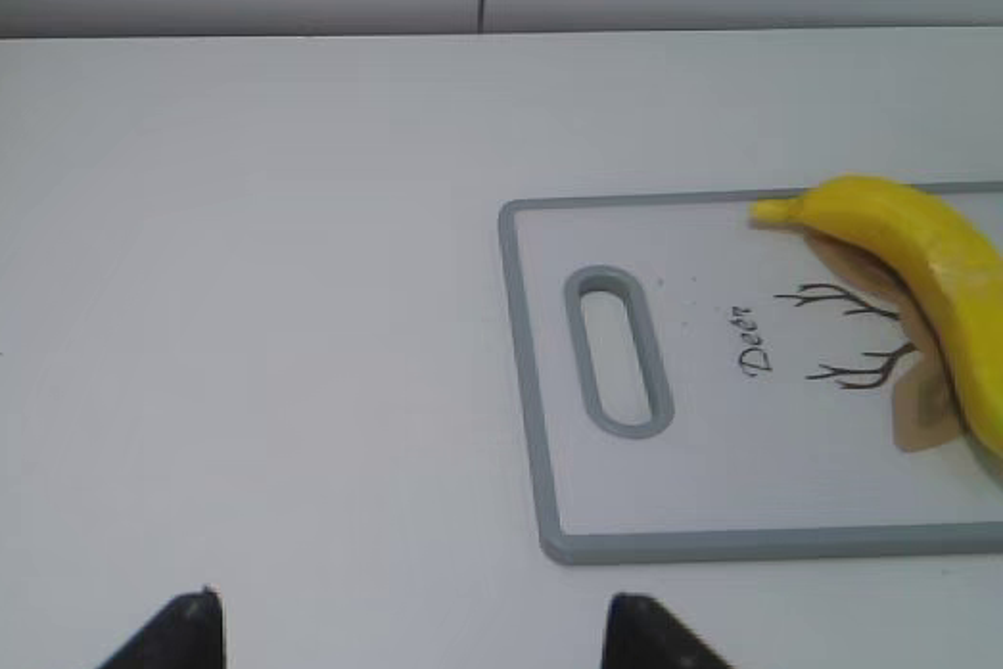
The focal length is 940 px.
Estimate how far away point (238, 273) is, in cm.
50.7
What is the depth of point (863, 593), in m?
0.379
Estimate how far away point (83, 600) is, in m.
0.385
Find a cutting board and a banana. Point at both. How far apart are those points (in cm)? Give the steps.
Cutting board: at (716, 363), depth ≈ 44.7 cm
Banana: at (950, 267), depth ≈ 43.9 cm
Gap in the image plane ≈ 11.3 cm
Depth gap = 44.7 - 43.9 = 0.8 cm
Total distance = √(gap in the image plane² + depth gap²) = √(11.3² + 0.8²) = 11.3 cm
